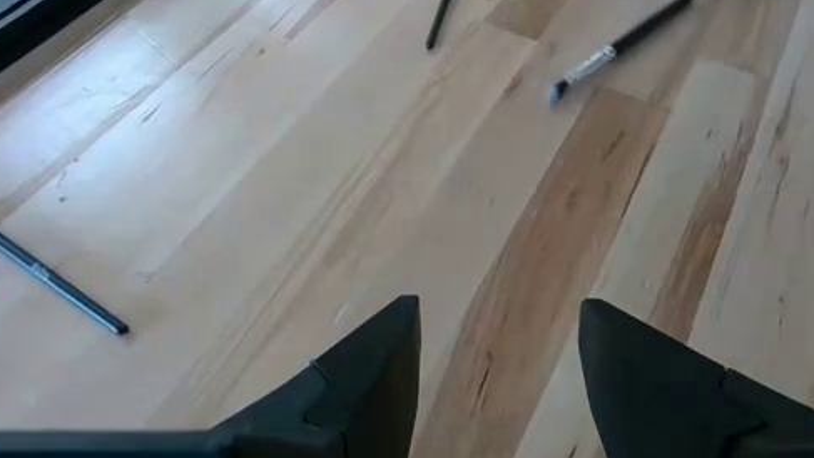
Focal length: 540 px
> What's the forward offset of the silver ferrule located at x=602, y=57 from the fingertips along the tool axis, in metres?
0.236 metres
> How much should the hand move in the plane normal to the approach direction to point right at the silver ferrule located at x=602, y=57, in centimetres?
7.2 centimetres to the right, then 4.4 centimetres up
